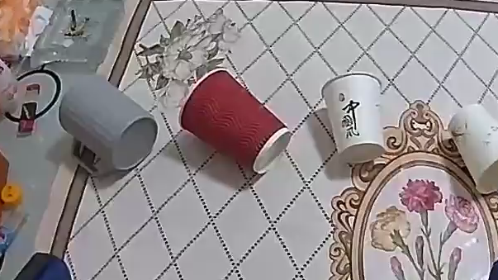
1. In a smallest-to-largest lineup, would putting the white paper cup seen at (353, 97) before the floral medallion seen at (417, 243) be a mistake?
no
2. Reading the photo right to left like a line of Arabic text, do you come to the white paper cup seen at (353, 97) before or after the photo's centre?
before
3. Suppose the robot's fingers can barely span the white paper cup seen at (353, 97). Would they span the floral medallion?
no
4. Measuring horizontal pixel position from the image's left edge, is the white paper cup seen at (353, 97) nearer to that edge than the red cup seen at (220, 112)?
no
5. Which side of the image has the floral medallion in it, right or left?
right
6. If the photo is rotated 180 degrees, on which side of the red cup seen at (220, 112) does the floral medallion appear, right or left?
left
